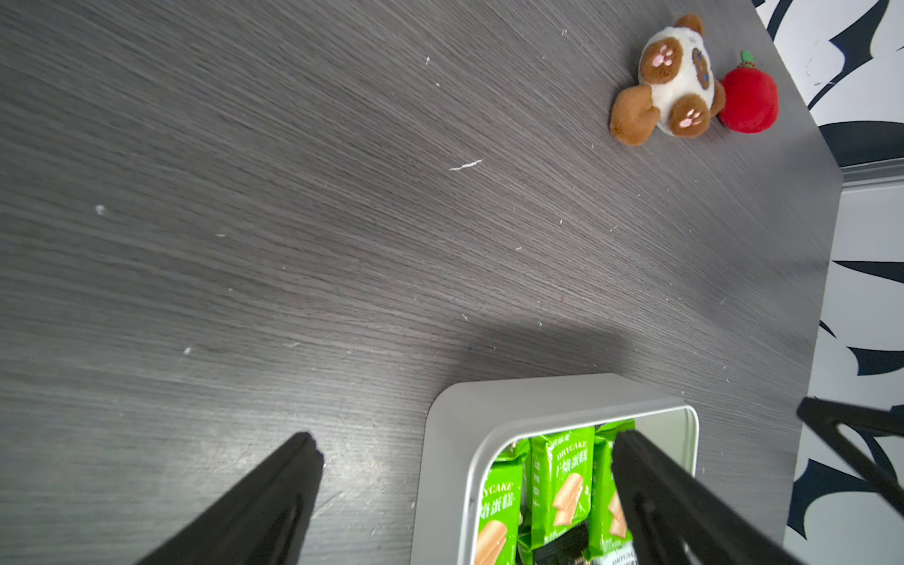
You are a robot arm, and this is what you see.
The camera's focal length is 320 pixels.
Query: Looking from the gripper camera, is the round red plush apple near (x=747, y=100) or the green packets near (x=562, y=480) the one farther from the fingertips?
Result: The round red plush apple
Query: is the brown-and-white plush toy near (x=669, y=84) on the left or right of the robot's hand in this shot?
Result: Right
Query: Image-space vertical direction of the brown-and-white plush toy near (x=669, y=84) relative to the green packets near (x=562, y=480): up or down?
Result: Up
